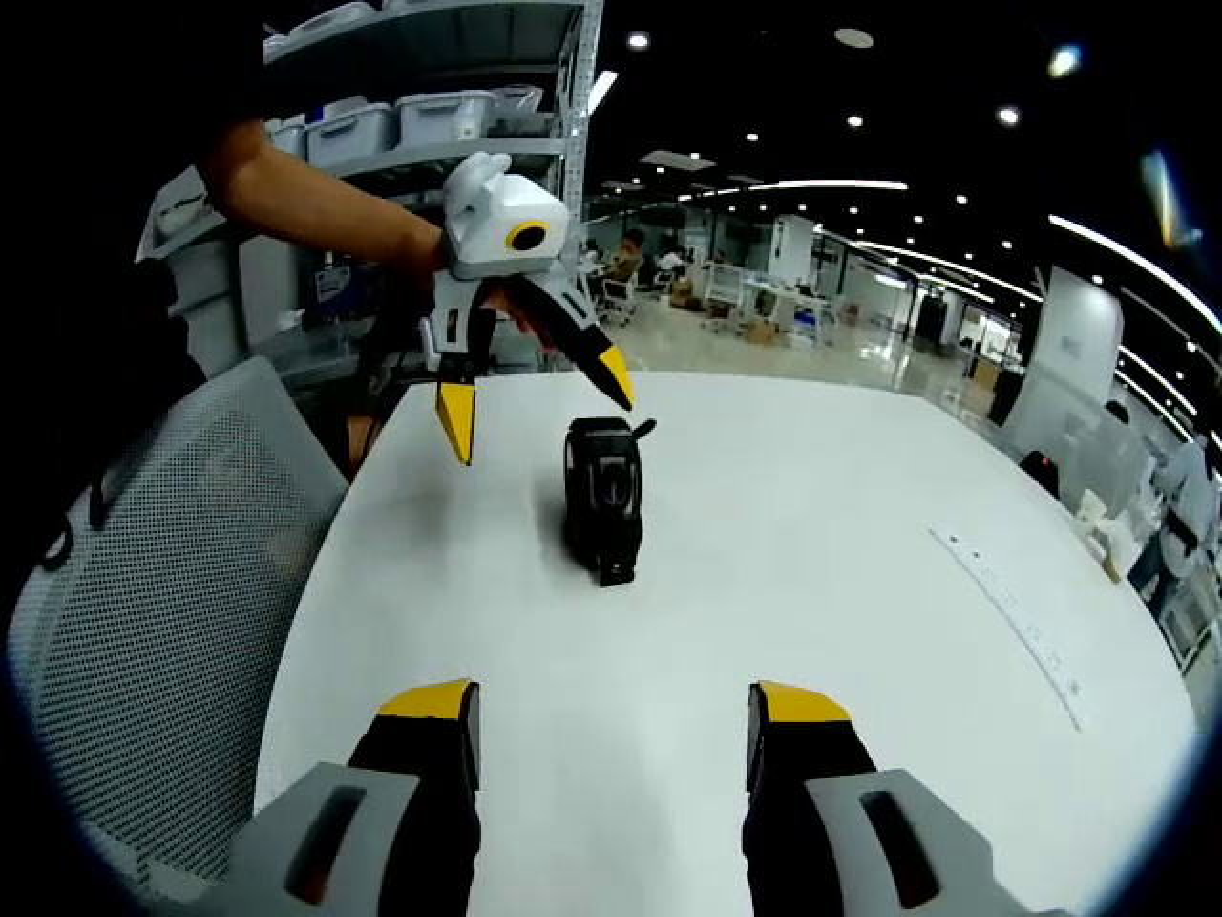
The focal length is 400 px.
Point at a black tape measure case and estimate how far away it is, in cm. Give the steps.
Position in the image: (600, 444)
Opposite edges: (594, 569), (611, 419)
Span in pixels = sqrt((611 - 594)**2 + (569 - 419)**2) = 151 px
Physical span ~ 10.2 cm
Depth = focal length * physical span / span in pixels = 400 * 10.2 / 151 = 27.0 cm
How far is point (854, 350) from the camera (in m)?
4.084
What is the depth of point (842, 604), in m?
0.260
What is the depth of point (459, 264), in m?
0.215
